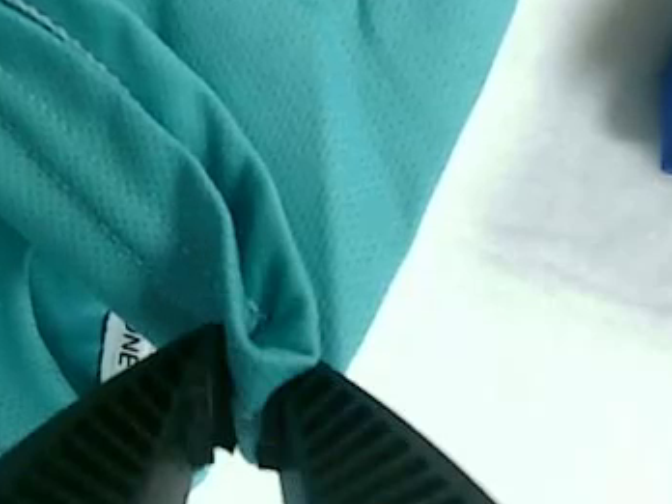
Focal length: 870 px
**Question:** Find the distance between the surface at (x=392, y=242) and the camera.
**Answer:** It's roughly 153 mm from the lens.

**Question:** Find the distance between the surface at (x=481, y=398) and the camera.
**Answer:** It's roughly 181 mm from the lens.

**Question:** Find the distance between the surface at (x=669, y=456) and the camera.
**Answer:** It's roughly 190 mm from the lens.

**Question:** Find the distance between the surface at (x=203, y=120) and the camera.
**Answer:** It's roughly 140 mm from the lens.

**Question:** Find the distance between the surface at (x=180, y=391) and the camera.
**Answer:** It's roughly 116 mm from the lens.

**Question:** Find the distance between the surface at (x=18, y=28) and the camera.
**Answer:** It's roughly 134 mm from the lens.

